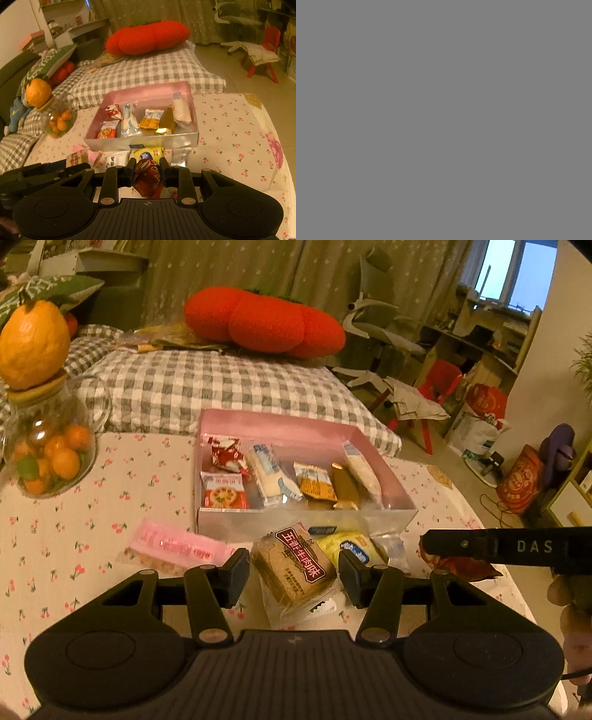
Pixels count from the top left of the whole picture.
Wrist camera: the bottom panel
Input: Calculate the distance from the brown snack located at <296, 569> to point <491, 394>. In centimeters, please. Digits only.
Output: 176.4
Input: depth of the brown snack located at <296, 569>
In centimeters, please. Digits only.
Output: 14.1
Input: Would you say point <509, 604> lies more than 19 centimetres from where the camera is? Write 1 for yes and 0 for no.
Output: 1
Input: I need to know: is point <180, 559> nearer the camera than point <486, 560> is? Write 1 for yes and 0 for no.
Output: 0
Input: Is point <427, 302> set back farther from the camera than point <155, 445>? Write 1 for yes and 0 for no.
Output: 1
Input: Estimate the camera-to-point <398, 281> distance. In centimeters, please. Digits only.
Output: 154.9
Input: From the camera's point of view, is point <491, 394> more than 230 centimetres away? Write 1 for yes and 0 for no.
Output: 0
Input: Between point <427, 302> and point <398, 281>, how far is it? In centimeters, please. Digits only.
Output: 33.5
